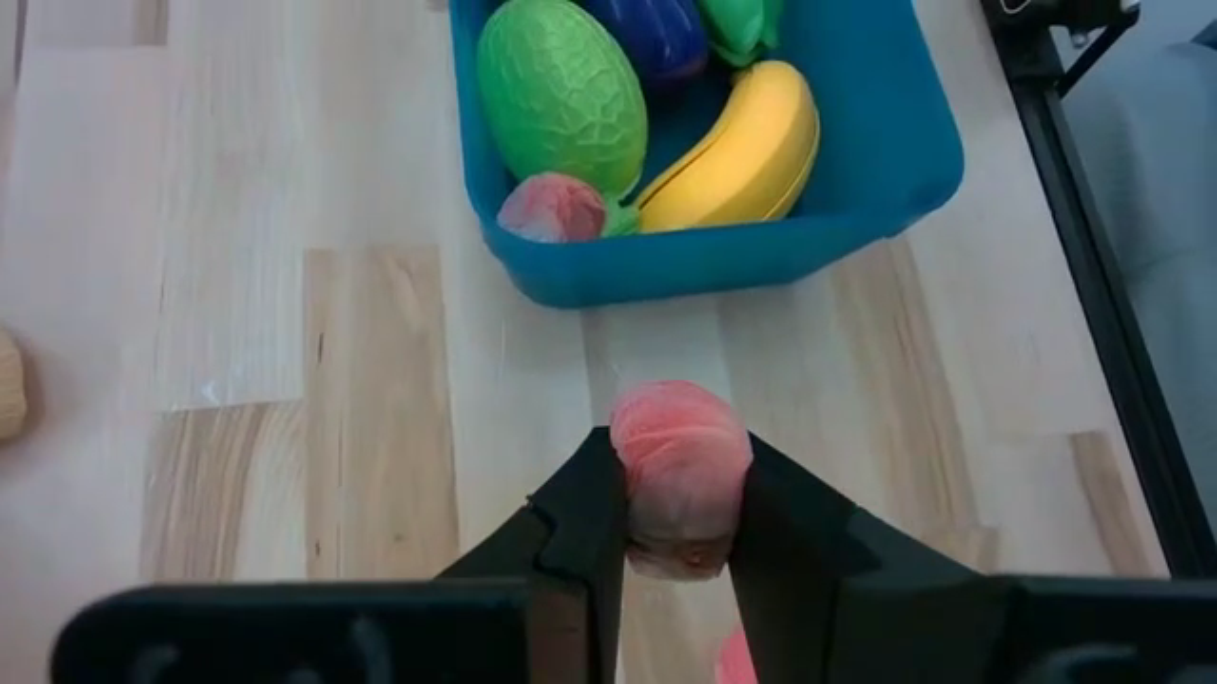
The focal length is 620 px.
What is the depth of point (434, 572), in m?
0.200
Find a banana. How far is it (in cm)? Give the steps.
Pixel: (736, 152)
Endpoints: (703, 137), (791, 206)
Span in pixels = sqrt((791 - 703)**2 + (206 - 137)**2) = 112 px
True span ~ 3.6 cm
Distance from the camera = focal length * true span / span in pixels = 620 * 3.6 / 112 = 19.9 cm
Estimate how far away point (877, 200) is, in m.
0.195
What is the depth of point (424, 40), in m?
0.241
